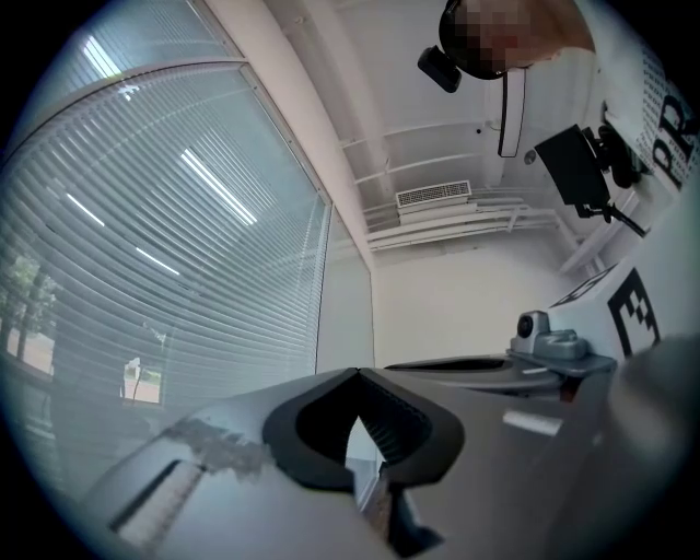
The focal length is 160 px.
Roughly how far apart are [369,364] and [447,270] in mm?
1702

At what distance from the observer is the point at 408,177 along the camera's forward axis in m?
2.130

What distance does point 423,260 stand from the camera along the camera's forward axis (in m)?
2.399

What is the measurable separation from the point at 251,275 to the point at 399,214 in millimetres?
2032

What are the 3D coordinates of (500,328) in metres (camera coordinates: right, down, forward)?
(1.929, 0.617, 1.717)

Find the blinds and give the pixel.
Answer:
(164,273)

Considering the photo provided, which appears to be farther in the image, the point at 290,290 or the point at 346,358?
the point at 346,358

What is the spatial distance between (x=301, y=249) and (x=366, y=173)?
1913 mm

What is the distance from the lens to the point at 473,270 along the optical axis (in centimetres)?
211.4

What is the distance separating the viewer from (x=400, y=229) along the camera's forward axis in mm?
2123

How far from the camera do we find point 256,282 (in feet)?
1.859

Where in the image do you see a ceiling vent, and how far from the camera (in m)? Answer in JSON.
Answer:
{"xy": [432, 197], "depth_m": 1.861}

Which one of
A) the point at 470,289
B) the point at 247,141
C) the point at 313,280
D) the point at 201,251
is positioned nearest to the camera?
the point at 201,251

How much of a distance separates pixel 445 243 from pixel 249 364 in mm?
2812

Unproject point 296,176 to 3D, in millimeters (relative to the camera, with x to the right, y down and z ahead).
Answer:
(-364, -676, 924)

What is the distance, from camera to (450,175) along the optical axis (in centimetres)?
202.7

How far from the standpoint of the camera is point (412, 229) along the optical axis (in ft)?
6.849

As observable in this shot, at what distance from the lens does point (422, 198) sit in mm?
1891

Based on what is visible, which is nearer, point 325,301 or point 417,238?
point 325,301
